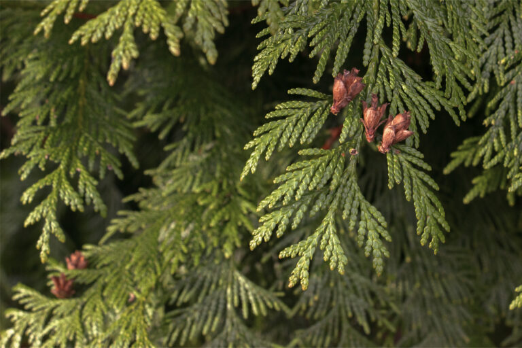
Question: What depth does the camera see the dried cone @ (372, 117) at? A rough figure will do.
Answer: 14 cm

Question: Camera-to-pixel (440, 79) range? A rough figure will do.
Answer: 15 cm

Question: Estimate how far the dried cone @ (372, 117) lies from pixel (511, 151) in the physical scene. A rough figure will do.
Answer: 5 cm

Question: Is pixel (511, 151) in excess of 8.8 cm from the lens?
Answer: yes

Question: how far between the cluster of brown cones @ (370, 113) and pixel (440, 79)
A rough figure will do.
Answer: 2 cm

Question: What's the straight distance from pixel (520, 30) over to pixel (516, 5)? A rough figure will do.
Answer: 1 cm

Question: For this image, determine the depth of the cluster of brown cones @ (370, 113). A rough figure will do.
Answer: 14 cm

